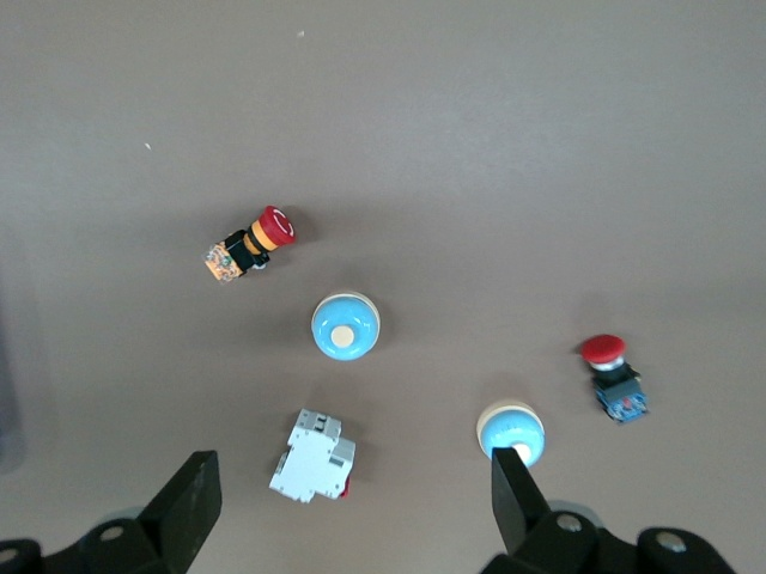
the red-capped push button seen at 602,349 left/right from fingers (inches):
right 8.2
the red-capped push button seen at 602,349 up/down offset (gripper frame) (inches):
down 1.0
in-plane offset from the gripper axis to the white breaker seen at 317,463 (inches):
left 2.0, down 5.4
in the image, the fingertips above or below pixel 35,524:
above
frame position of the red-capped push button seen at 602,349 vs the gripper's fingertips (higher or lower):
higher
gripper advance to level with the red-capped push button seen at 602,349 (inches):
9.8
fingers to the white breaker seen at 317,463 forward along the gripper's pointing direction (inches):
10.4
